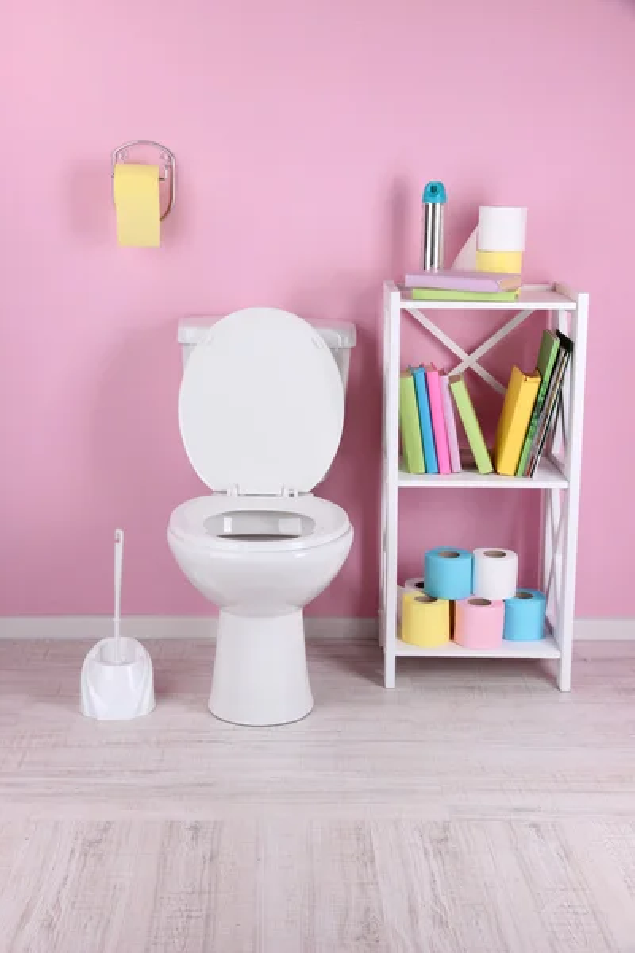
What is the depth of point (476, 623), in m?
2.99
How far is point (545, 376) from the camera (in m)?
2.94
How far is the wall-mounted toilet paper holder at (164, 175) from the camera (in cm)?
304.9
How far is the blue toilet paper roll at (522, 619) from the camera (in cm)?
303.7
